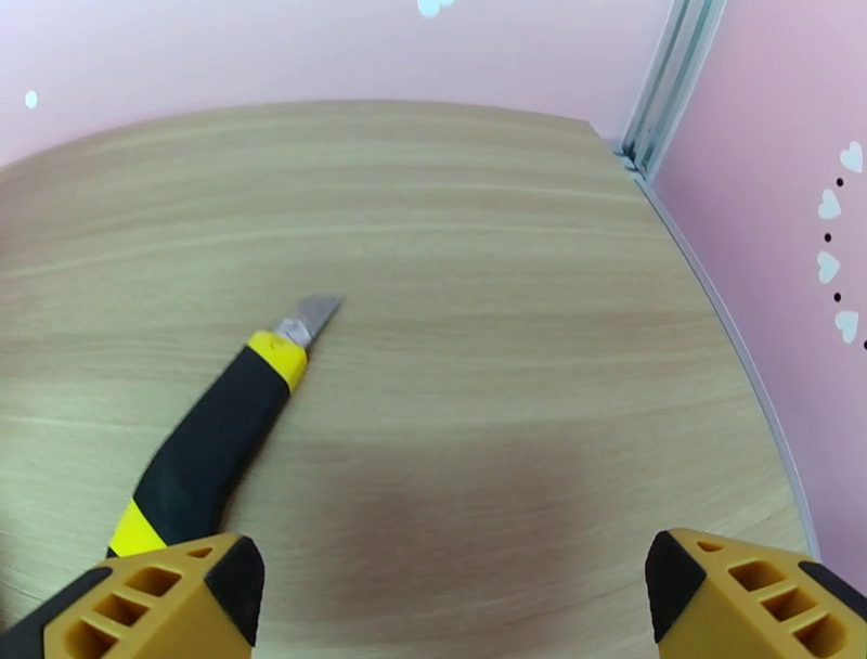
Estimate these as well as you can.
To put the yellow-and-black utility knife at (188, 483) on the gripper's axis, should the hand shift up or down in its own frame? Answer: down
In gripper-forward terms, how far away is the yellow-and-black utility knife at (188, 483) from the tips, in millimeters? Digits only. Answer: 51
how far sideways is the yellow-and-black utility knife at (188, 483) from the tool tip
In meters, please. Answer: left: 0.105
